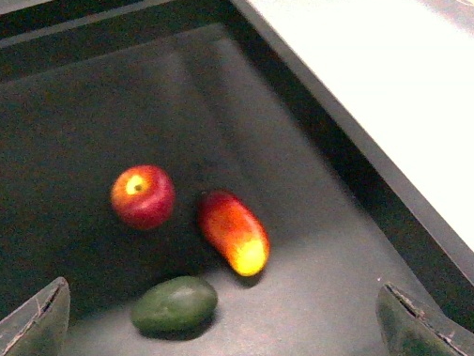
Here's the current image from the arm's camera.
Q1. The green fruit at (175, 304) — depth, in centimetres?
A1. around 38.0 centimetres

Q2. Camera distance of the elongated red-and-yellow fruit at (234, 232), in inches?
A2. around 17.1 inches

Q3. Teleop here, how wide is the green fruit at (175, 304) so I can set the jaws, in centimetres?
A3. around 5.2 centimetres

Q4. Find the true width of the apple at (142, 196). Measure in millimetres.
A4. around 79 millimetres

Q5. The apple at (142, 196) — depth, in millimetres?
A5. around 449 millimetres

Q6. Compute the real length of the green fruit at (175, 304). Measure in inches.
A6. around 3.5 inches

